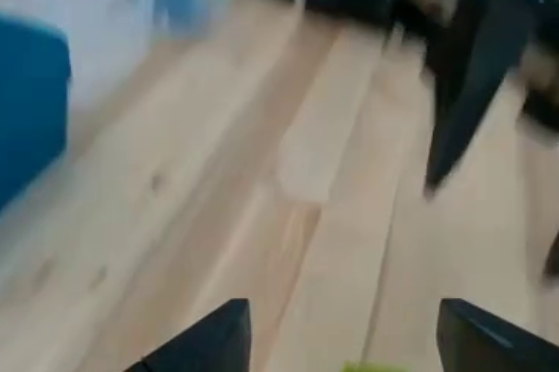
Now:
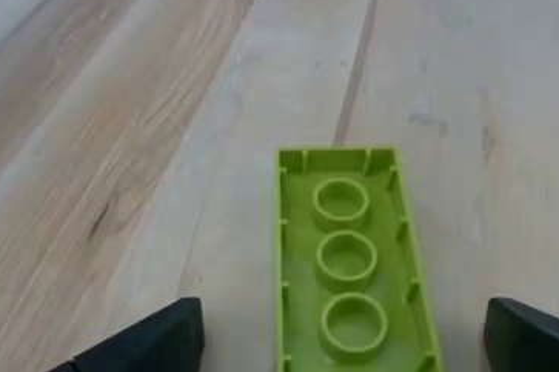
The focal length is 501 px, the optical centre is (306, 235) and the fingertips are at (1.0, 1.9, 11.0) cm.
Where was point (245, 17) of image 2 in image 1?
[308, 248]
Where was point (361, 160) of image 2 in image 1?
out of view
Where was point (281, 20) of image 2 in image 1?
[331, 251]
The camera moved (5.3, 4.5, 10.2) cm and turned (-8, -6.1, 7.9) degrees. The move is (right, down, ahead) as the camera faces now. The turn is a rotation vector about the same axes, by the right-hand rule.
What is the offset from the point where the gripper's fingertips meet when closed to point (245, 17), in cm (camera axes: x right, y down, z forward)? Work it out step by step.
In image 1: (308, 248)
Lens distortion: small
Without the rotation = (308, 248) rotated by (8, 6.1, -7.9) degrees = (359, 174)
Disparity in y = 174 − 17 = 157 px
Pixels from centre = 174 − 235 = -61 px
Depth = (focal length × move down − pixels from centre × move ahead) ÷ disparity = (501 × 4.5 − (-61) × 10.2) ÷ 157 = (2254.5 − (-622.2)) ÷ 157 = 2876.7 ÷ 157 = 18.3 cm
Right of the camera = (x − centre x) × depth ÷ focal length = (245 − 306) × 18.3 ÷ 501 = -2.2 cm
Down from the camera = (y − centre y) × depth ÷ focal length = (17 − 235) × 18.3 ÷ 501 = -8.0 cm
From the fingertips = (right, down, depth) − fingertips = (-2.2, -8.0, 18.3) − (1.0, 1.9, 11.0) = (-3.2, -9.9, 7.3) cm
Between the fingers? no
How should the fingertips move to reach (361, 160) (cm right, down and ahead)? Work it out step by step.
In image 1: out of view, so can't triangulate
Depth ≈ 12.6 cm
Right of the camera = (x − centre x) × depth ÷ focal length = (361 − 306) × 12.6 ÷ 501 = 1.4 cm
Down from the camera = (y − centre y) × depth ÷ focal length = (160 − 235) × 12.6 ÷ 501 = -1.9 cm
From the fingertips = (right, down, depth) − fingertips = (1.4, -1.9, 12.6) − (1.0, 1.9, 11.0) = (0.4, -3.8, 1.6) cm
Between the fingers? no
